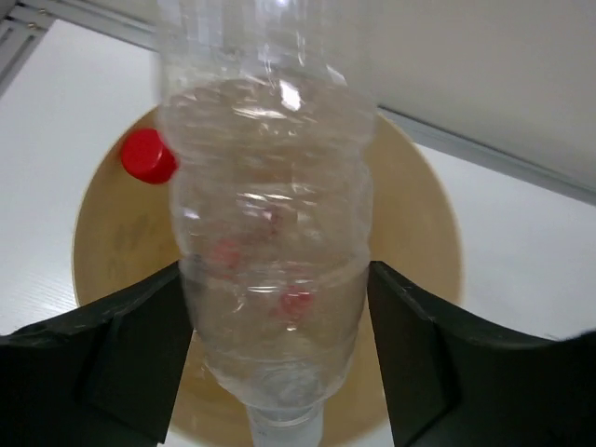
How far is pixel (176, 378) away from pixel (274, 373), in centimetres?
Around 3.6 centimetres.
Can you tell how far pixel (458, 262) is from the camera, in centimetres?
Around 23.7 centimetres.
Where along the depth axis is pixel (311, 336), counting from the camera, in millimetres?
Around 138 millimetres.
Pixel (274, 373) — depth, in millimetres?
Around 138 millimetres.
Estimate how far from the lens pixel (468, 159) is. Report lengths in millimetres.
Around 579 millimetres.
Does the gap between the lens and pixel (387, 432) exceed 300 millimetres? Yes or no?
Yes.
